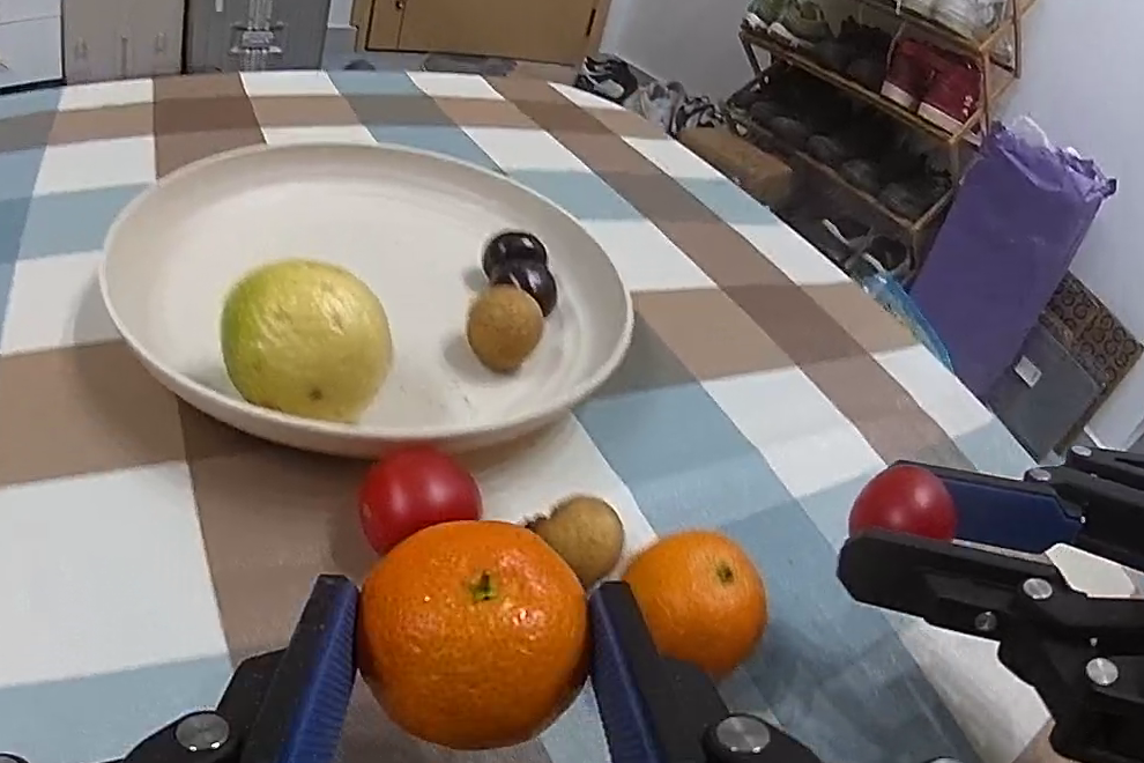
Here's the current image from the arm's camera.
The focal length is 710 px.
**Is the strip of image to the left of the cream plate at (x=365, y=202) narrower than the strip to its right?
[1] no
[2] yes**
2

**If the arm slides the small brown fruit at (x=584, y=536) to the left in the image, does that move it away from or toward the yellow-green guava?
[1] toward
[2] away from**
1

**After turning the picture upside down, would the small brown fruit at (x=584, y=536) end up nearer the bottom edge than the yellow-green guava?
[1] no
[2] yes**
1

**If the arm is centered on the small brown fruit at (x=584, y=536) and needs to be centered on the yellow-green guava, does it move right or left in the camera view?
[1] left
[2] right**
1

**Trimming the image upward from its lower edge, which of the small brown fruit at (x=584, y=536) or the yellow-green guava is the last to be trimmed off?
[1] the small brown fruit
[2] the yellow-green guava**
2

